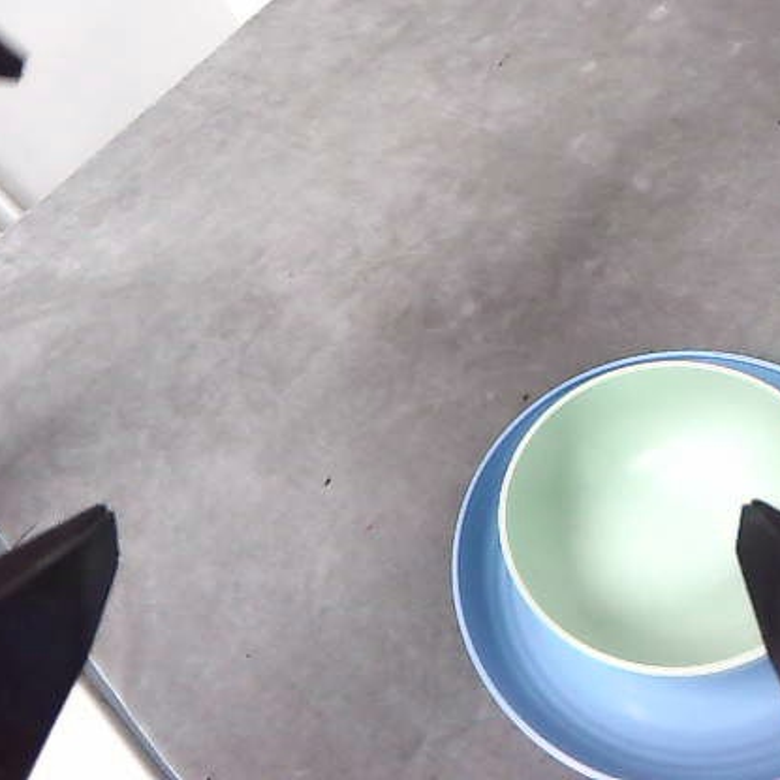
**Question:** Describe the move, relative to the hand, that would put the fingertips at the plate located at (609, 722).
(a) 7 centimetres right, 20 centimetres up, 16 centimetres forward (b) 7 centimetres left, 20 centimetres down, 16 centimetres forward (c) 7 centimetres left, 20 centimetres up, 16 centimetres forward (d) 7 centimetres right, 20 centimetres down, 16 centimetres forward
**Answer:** d

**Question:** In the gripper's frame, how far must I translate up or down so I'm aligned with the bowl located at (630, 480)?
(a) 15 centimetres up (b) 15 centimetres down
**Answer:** b

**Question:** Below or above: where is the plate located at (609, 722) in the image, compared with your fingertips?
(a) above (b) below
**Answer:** b

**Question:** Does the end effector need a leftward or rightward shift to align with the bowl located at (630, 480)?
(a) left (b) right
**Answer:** b

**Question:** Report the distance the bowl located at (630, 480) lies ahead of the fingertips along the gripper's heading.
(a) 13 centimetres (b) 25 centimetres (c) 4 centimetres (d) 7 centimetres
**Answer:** b

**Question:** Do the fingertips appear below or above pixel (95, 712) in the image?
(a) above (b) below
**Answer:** a

